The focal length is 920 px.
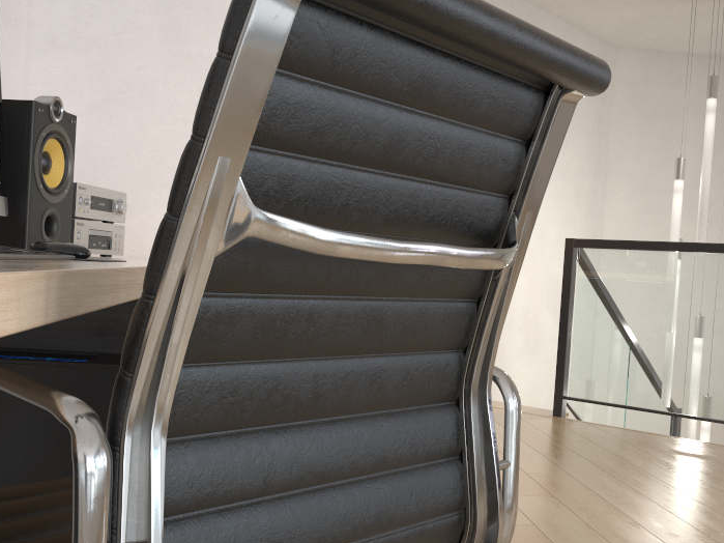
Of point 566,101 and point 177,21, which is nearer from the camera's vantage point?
point 566,101

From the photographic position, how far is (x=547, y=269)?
6.94 m

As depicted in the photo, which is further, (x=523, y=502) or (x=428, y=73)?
(x=523, y=502)

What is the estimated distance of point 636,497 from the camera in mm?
3306

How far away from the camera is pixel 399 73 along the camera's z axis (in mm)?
754

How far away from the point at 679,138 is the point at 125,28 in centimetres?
597

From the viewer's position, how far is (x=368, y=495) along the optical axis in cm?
87

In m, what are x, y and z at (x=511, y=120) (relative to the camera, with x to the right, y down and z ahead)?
(0.15, -0.15, 0.90)

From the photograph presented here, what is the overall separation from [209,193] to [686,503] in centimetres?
306

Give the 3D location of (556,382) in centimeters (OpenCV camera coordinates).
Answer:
(109, 63, 516)

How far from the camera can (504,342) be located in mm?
6519

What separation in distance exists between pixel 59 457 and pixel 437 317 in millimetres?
1271

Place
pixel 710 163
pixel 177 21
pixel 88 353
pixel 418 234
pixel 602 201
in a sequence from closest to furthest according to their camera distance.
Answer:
pixel 418 234 < pixel 88 353 < pixel 177 21 < pixel 710 163 < pixel 602 201

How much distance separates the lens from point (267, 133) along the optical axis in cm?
67

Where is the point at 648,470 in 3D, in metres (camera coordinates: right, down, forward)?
(1.19, 0.83, 3.81)

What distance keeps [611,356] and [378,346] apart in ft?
14.2

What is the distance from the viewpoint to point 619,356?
16.2ft

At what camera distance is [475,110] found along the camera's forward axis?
0.85 m

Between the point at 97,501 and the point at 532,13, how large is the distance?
6.43m

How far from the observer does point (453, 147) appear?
2.78 feet

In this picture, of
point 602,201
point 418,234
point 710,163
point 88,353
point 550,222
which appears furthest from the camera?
point 602,201

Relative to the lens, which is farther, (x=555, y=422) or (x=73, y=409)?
(x=555, y=422)

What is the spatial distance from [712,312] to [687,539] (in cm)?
210
